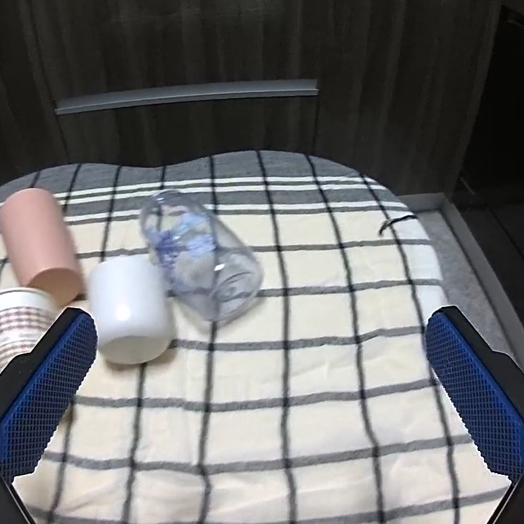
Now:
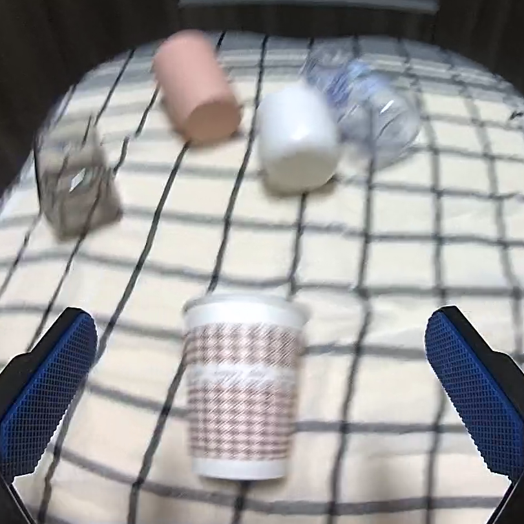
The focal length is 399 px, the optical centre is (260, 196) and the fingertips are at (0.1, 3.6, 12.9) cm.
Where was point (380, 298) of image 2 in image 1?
[222, 476]
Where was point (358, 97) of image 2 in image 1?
[189, 258]
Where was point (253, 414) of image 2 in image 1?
out of view
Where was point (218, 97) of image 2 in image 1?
[55, 264]
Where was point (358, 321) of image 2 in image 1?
[200, 500]
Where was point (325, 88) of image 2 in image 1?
[159, 246]
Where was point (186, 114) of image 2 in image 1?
[27, 281]
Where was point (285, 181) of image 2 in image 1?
[118, 359]
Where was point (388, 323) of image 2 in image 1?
[231, 500]
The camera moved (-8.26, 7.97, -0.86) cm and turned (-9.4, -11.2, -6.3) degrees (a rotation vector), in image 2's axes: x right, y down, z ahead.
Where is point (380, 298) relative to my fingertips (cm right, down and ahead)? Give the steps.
In image 1: (222, 476)
Lens distortion: too large to triangulate
Depth ≈ 26.4 cm
Right of the camera ≈ 8.4 cm
Down from the camera ≈ 7.2 cm
From the fingertips = (right, down, depth) − fingertips = (8.4, 7.2, 26.4) − (0.1, 3.6, 12.9) = (8.3, 3.6, 13.5) cm
Would the fingertips close on that exact spot? no
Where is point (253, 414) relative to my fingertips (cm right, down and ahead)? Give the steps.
In image 1: out of view, so can't triangulate
Depth ≈ 17.2 cm
Right of the camera ≈ -0.3 cm
Down from the camera ≈ 10.5 cm
From the fingertips = (right, down, depth) − fingertips = (-0.3, 10.5, 17.2) − (0.1, 3.6, 12.9) = (-0.4, 6.9, 4.3) cm
Would the fingertips close on that exact spot? no
